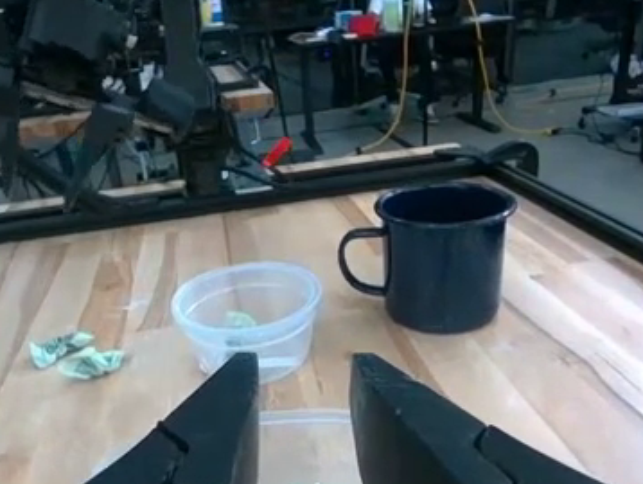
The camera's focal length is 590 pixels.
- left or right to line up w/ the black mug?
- Right, as far as I can tell.
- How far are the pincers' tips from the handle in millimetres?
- Distance is 358 mm.
